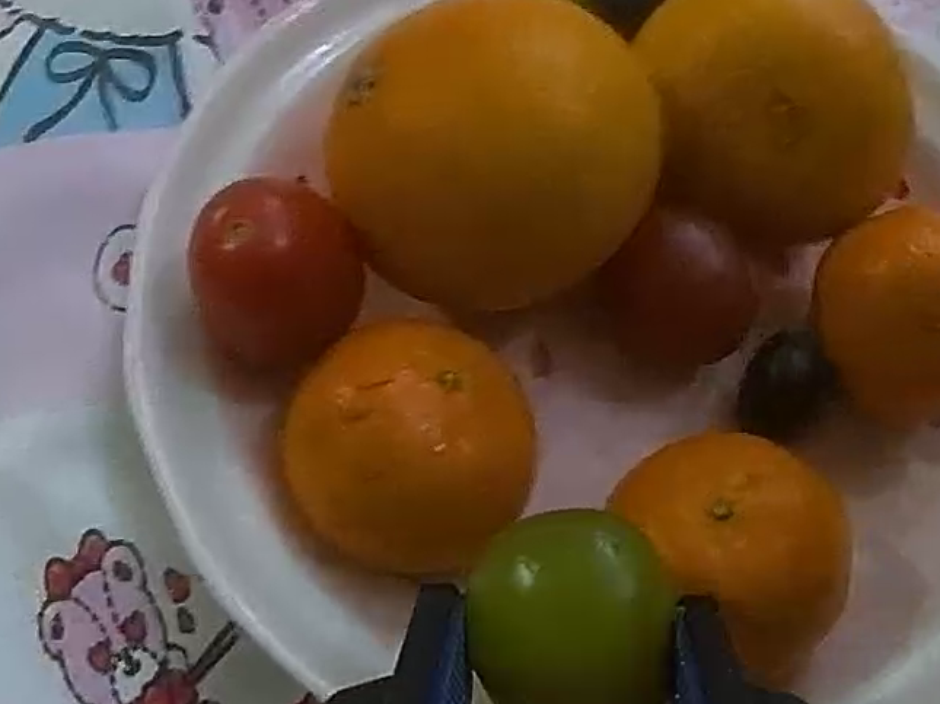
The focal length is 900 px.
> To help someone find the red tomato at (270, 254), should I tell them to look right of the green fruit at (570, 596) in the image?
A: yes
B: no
B: no
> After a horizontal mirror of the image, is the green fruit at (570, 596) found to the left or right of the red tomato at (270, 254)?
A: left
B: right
A: left
